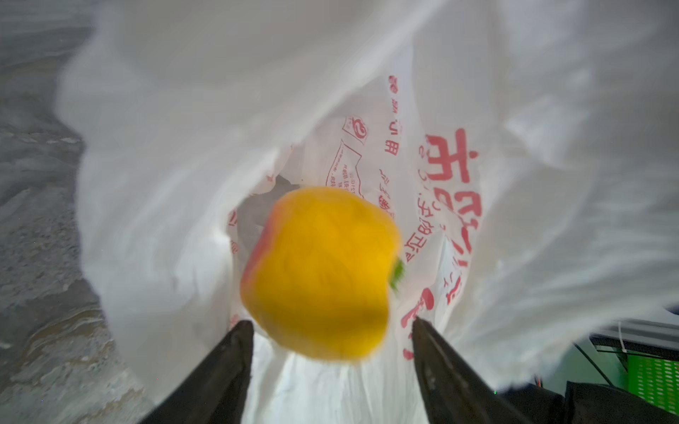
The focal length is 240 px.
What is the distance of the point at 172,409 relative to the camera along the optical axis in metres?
0.057

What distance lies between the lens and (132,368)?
5.54 inches

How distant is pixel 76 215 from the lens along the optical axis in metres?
0.142

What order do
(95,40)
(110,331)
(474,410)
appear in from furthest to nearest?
(95,40), (110,331), (474,410)

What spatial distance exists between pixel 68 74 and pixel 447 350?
252mm

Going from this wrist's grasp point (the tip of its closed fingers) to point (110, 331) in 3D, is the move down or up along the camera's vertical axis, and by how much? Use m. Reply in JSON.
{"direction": "down", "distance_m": 0.021}

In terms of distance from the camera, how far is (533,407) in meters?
0.237

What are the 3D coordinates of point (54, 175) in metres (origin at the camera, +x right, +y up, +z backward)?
(-0.167, 0.014, -0.141)

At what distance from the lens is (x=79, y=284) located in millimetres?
138

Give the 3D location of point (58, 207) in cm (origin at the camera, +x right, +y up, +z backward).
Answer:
(-16.2, -0.4, -13.9)

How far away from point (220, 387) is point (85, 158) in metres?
0.162

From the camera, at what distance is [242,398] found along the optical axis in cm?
8.6

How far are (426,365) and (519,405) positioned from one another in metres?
0.265

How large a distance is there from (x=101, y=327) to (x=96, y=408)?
0.040m

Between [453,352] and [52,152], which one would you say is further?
[52,152]

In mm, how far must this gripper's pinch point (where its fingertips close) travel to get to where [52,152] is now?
192

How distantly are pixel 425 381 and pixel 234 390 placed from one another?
0.220ft

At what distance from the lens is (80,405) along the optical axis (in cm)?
13.0

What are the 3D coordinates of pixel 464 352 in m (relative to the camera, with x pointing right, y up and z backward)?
(0.104, -0.114, -0.190)

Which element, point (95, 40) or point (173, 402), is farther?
point (95, 40)

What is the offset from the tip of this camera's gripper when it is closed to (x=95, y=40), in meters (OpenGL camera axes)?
(-0.164, 0.153, -0.067)

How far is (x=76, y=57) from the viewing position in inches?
6.15

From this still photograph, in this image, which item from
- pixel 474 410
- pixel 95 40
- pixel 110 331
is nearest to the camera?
pixel 474 410

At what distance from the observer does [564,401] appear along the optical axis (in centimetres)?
23.0

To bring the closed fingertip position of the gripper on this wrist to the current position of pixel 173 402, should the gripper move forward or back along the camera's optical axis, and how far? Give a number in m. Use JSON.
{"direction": "back", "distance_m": 0.036}

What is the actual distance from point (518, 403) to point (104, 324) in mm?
365
